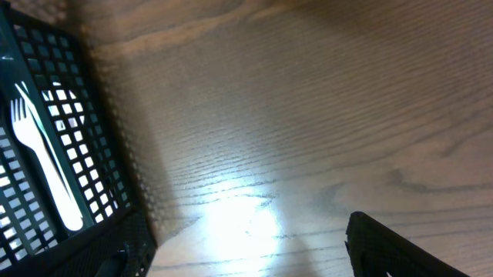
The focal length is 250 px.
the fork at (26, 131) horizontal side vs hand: Left
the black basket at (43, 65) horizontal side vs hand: Left
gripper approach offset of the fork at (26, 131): 6.7 inches
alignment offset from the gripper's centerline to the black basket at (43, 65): 6.3 inches to the left, 1.7 inches up
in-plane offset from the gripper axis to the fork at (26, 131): 9.2 inches to the left, 1.3 inches down
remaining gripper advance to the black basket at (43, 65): 5.1 inches
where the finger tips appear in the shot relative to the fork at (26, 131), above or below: Below
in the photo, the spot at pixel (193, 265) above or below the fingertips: Below
